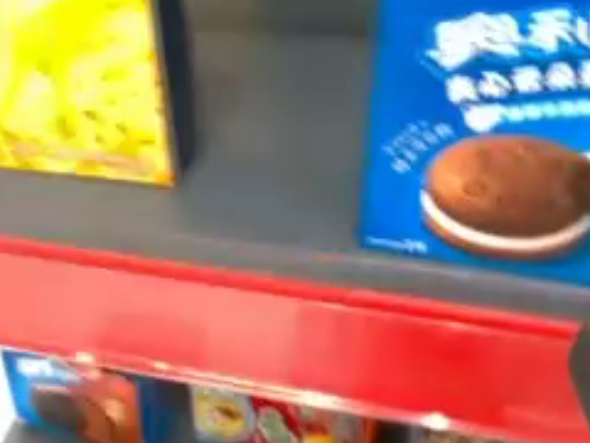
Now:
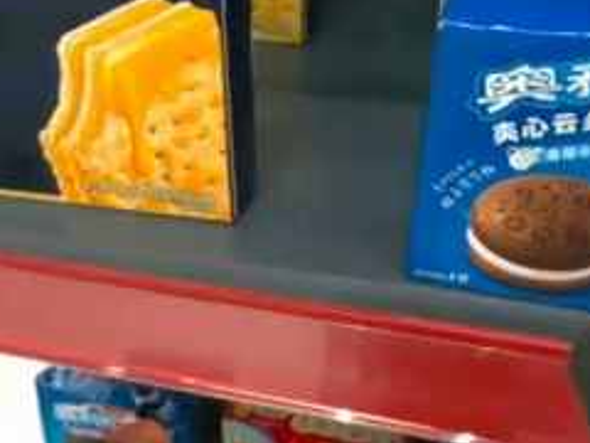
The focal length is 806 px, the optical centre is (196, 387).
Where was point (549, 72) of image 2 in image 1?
[508, 21]
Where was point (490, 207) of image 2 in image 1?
[448, 172]
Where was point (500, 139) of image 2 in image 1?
[455, 96]
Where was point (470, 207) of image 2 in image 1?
[426, 171]
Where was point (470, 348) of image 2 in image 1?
[439, 324]
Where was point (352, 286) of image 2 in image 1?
[301, 258]
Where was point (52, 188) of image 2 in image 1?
out of view
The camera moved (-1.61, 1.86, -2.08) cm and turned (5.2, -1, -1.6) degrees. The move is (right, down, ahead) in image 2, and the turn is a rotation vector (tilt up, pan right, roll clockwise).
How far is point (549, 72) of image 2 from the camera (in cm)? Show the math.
Same point in image 1: (508, 21)
Lens distortion: small
Without the rotation = (508, 21) rotated by (-5.2, 1, 1.6) degrees = (522, 112)
Shift in y = 112 - 72 = 40 px
Pixels from centre = 112 - 387 = -275 px
Depth = (focal length * move down - pixels from centre * move ahead) / shift = (806 * 1.86 - (-275) * (-2.08)) / 40 = (1499.16 - 572) / 40 = 927.16 / 40 = 23.2 cm
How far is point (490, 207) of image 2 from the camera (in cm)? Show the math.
Same point in image 1: (448, 172)
Lens distortion: small
Without the rotation = (448, 172) rotated by (-5.2, 1, 1.6) degrees = (463, 255)
Shift in y = 255 - 207 = 48 px
Pixels from centre = 255 - 387 = -132 px
Depth = (focal length * move down - pixels from centre * move ahead) / shift = (806 * 1.86 - (-132) * (-2.08)) / 48 = (1499.16 - 274.56) / 48 = 1224.6 / 48 = 25.5 cm
